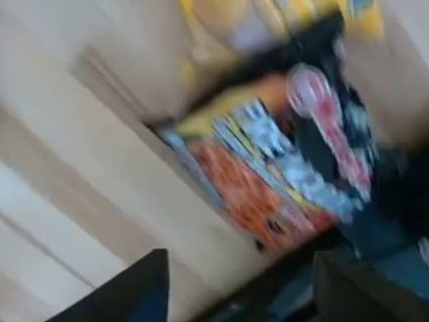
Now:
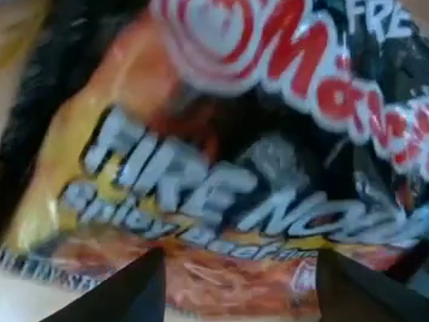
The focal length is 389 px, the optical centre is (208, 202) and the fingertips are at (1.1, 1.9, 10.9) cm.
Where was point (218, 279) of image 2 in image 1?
[246, 192]
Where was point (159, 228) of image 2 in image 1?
[242, 152]
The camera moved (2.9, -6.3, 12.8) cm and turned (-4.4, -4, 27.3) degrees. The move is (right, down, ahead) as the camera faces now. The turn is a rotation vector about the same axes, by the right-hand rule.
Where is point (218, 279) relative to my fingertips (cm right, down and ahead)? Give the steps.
Same point in image 1: (246, 192)
Lens distortion: small
With the camera's turn undone = (246, 192) rotated by (4.4, 4, -27.3) degrees = (257, 140)
Parallax in y = 140 - 279 = -139 px
Pixels from centre = 140 - 202 = -62 px
Depth = (focal length * move down - pixels from centre * move ahead) / parallax = (389 * (-6.3) - (-62) * 12.8) / (-139) = (-2450.7 - (-793.6)) / (-139) = -1657.1 / (-139) = 11.9 cm
Right of the camera = (x - centre x) * depth / focal length = (218 - 208) * 11.9 / 389 = 0.3 cm
Down from the camera = (y - centre y) * depth / focal length = (279 - 202) * 11.9 / 389 = 2.4 cm
Offset = (right, down, depth) - fingertips = (0.3, 2.4, 11.9) - (1.1, 1.9, 10.9) = (-0.8, 0.5, 1.0) cm
Between the fingers? maybe
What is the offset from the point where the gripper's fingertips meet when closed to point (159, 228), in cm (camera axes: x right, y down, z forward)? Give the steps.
Same point in image 1: (242, 152)
Lens distortion: small
With the camera's turn undone = (242, 152) rotated by (4.4, 4, -27.3) degrees = (235, 105)
Parallax in y = 105 - 228 = -123 px
Pixels from centre = 105 - 202 = -97 px
Depth = (focal length * move down - pixels from centre * move ahead) / parallax = (389 * (-6.3) - (-97) * 12.8) / (-123) = (-2450.7 - (-1241.6)) / (-123) = -1209.1 / (-123) = 9.8 cm
Right of the camera = (x - centre x) * depth / focal length = (159 - 208) * 9.8 / 389 = -1.2 cm
Down from the camera = (y - centre y) * depth / focal length = (228 - 202) * 9.8 / 389 = 0.7 cm
Offset = (right, down, depth) - fingertips = (-1.2, 0.7, 9.8) - (1.1, 1.9, 10.9) = (-2.3, -1.2, -1.1) cm
Between the fingers? maybe
